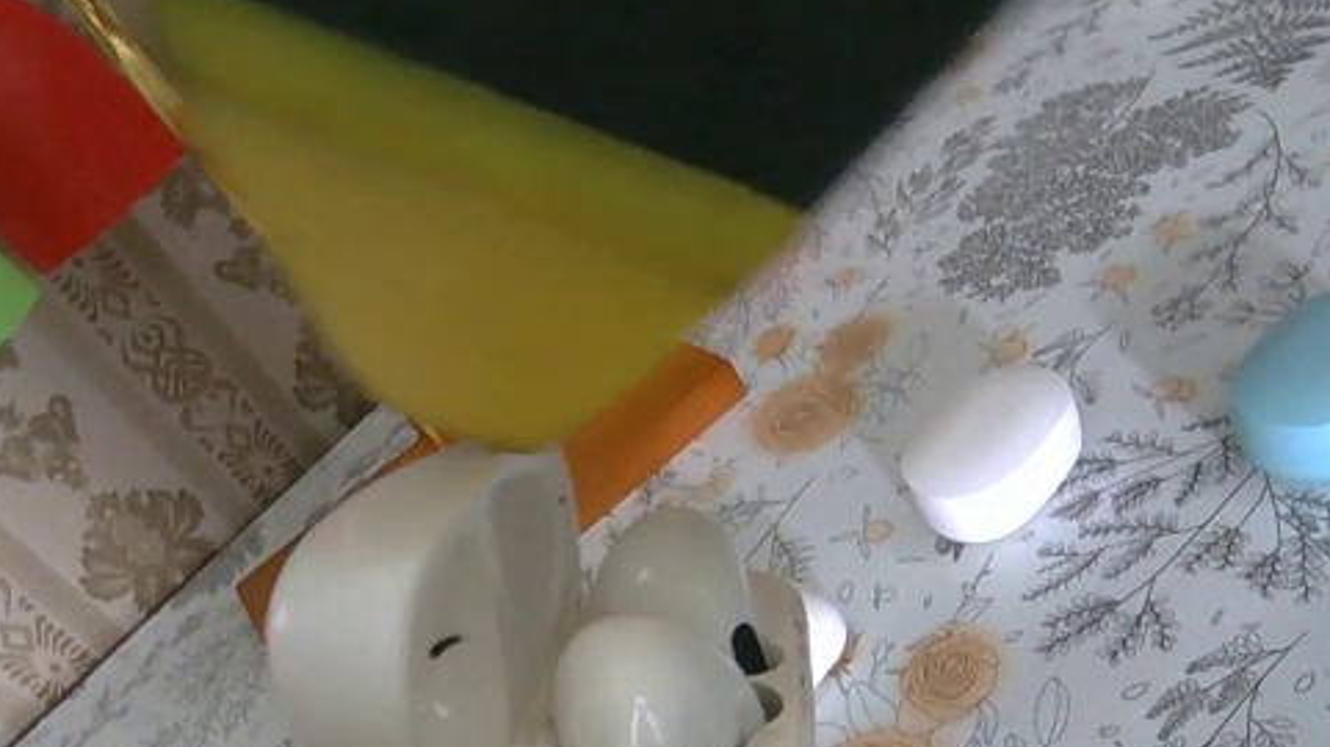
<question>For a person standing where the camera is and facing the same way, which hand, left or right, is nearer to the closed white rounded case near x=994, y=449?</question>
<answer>right</answer>
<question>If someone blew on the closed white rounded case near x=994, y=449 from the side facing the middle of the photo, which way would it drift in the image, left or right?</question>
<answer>right</answer>
